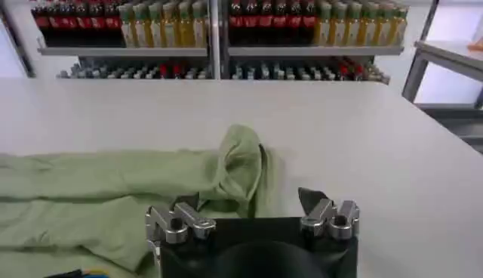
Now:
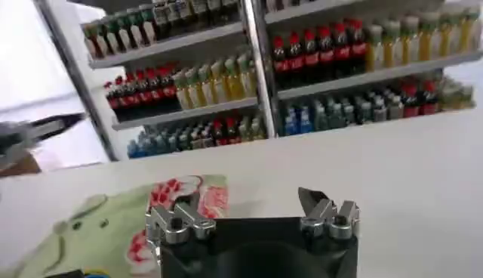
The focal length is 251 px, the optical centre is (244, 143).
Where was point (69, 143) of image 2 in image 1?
out of view
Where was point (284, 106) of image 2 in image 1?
[234, 64]
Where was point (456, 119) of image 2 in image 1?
[361, 88]
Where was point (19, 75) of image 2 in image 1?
out of view
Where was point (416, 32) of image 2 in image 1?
[358, 17]
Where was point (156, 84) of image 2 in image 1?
[98, 11]
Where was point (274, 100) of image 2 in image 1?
[224, 56]
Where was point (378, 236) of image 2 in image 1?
[278, 152]
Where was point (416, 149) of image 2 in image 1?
[326, 102]
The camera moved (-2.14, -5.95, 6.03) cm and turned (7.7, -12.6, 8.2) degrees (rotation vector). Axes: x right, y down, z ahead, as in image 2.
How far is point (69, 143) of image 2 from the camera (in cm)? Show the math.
In image 1: out of view, so can't triangulate
Depth by eye ~ 236.7 cm
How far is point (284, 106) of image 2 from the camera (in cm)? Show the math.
In image 1: (234, 64)
Lens distortion: small
Corrected for the turn = (234, 64) rotated by (-7.7, 12.6, -8.2) degrees = (280, 97)
Shift in y = 97 - 106 = -9 px, too small to triangulate
Depth by eye ~ 146.7 cm
